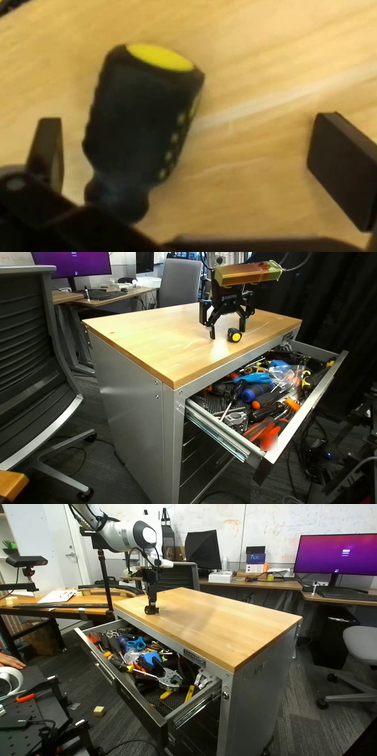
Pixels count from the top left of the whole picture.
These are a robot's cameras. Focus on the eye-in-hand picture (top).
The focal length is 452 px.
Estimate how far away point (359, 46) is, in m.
0.127
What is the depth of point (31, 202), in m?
0.099
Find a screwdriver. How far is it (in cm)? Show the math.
Pixel: (137, 124)
Opposite edges: (88, 116), (182, 147)
Apparent size = √((182 - 88)² + (147 - 116)²) = 99 px
True size ≈ 2.8 cm
Depth = focal length × true size / apparent size = 452 × 2.8 / 99 = 12.8 cm
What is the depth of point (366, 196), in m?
0.115
